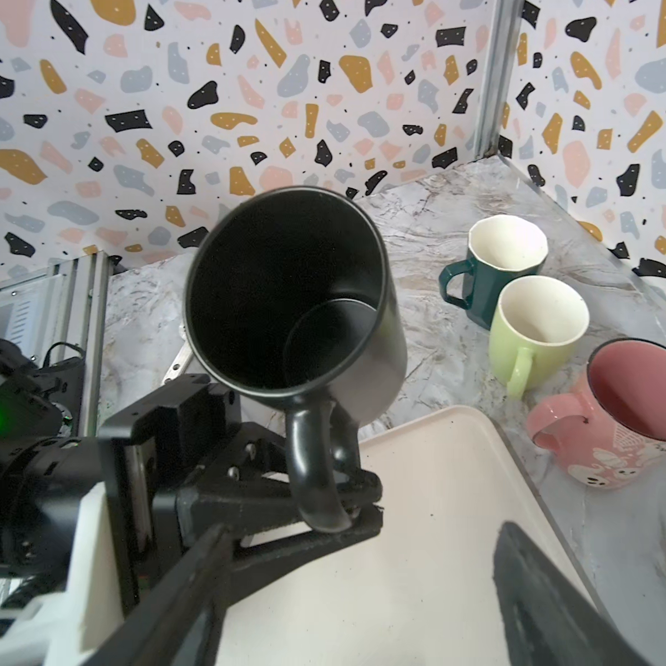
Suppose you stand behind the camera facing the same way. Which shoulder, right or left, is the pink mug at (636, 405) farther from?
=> left
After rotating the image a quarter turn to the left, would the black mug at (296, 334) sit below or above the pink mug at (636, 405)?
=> below
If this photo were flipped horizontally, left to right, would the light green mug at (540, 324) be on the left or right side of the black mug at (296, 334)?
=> left
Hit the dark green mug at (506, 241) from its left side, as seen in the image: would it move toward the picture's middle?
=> no
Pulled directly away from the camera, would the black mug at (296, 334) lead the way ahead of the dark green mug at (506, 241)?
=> no
